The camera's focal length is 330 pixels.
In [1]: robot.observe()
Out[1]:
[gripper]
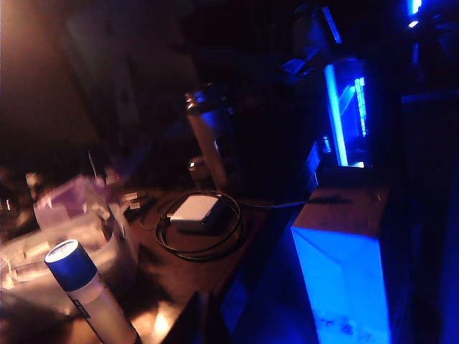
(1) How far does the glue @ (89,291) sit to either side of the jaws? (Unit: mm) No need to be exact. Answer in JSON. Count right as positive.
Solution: {"right_mm": -150}
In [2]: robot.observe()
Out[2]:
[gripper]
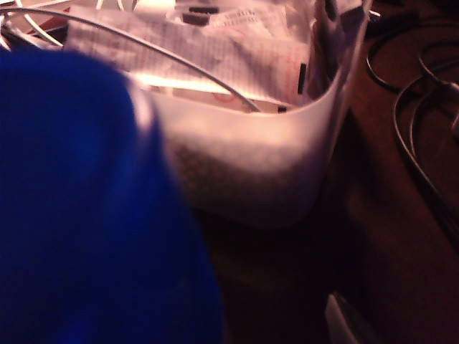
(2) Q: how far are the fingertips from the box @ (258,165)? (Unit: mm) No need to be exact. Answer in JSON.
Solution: {"result_mm": 70}
